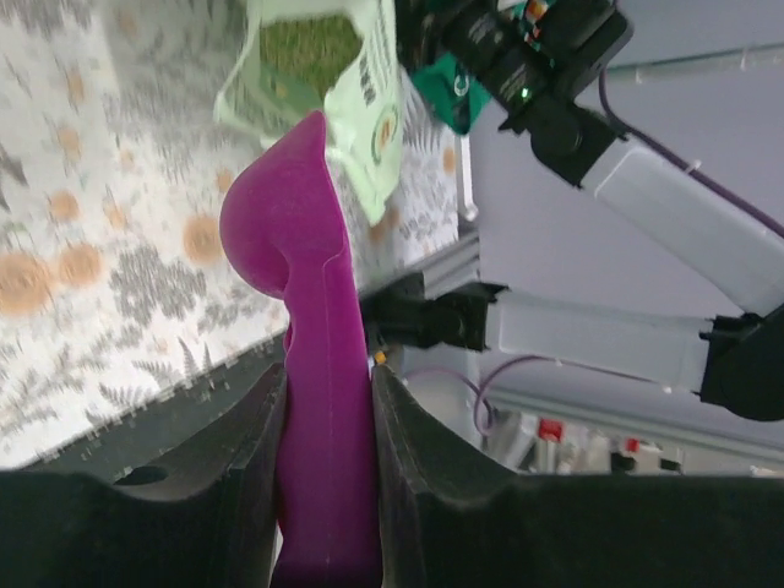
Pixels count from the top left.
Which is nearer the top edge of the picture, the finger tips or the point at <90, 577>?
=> the finger tips
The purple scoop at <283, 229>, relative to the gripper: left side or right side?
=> left
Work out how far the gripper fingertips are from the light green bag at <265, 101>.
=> 26.3 centimeters
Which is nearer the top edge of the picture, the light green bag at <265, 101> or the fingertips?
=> the light green bag at <265, 101>
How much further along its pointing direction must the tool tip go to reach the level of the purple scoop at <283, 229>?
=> 5.0 centimeters
